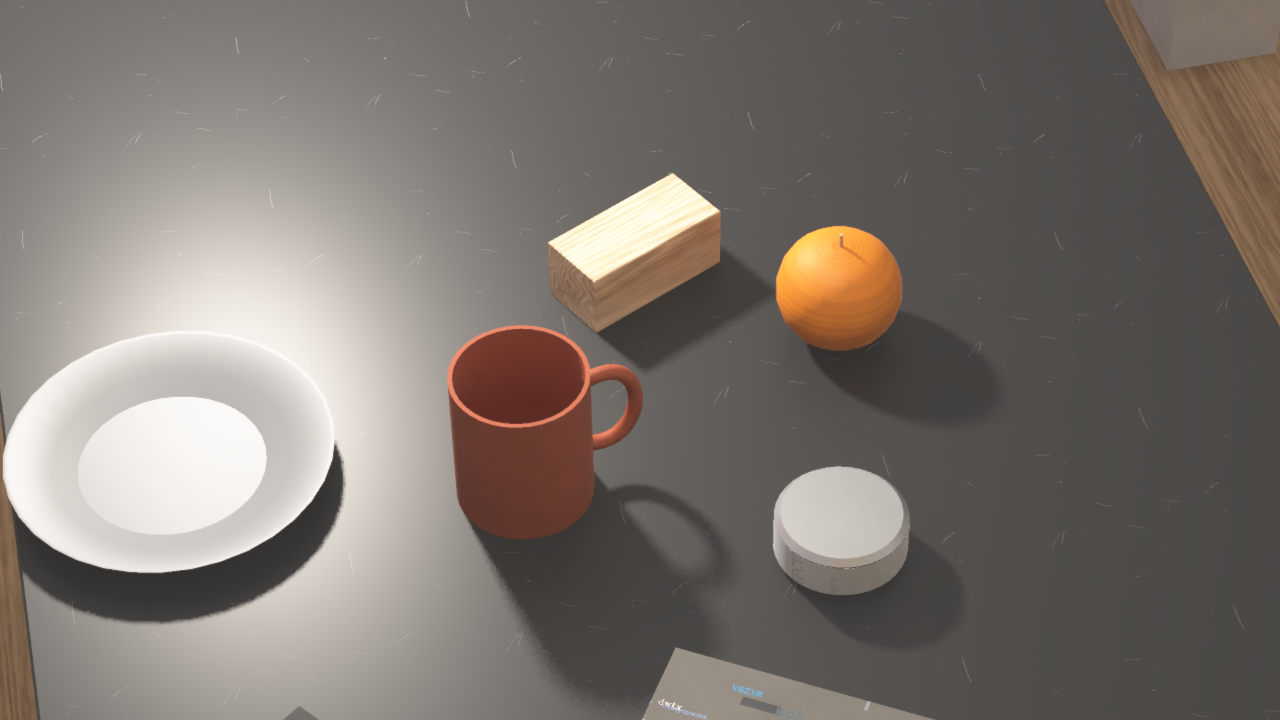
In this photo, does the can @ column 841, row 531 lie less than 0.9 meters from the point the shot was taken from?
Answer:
no
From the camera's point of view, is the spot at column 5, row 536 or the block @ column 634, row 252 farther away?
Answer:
spot at column 5, row 536
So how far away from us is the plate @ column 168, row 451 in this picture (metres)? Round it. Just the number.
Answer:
2.0
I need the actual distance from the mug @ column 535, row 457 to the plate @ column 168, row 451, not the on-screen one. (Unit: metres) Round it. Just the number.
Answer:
0.3
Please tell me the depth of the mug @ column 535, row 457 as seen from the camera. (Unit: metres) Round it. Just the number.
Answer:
1.9
